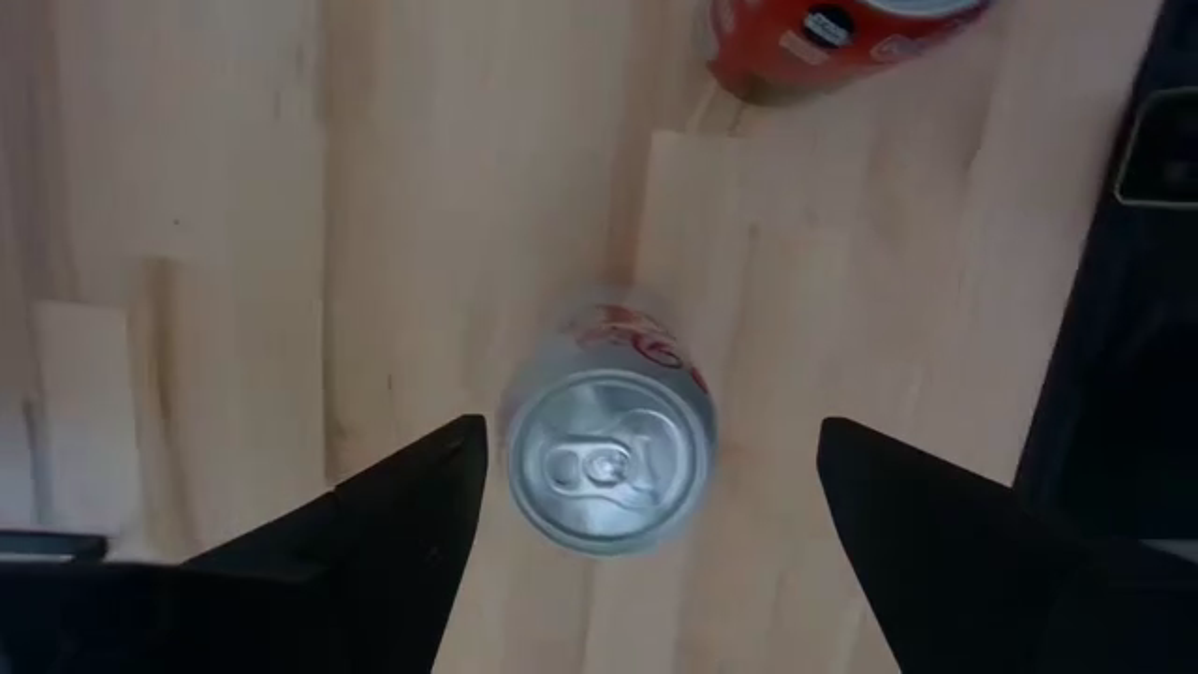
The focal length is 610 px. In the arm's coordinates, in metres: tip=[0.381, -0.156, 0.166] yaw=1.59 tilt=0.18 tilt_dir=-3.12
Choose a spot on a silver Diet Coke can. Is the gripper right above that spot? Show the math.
Silver Diet Coke can: at (613, 444)
Going straight down, the gripper lands at: (643, 386)
Error right in the picture ≈ -0.008 m
Error up in the picture ≈ -0.016 m
Picture right, in the arm's axes = (cos(yaw), sin(yaw)) = (cos(1.59), sin(1.59)) = (-0.019, 1.000)
Picture up, in the arm's axes = (-sin(yaw), cos(yaw)) = (-1.000, -0.019)
Move = error right · picture right + error up · picture up = -0.008 · (-0.019, 1.000) + (-0.016) · (-1.000, -0.019) = (0.016, -0.008) m
New position = tip + move = (0.381, -0.156) + (0.016, -0.008) = (0.397, -0.164) m
Length of the move = √(0.016² + (-0.008)²) = 0.018 m
Lined up (within 0.02 m)? 0.018 < 0.02, so yes
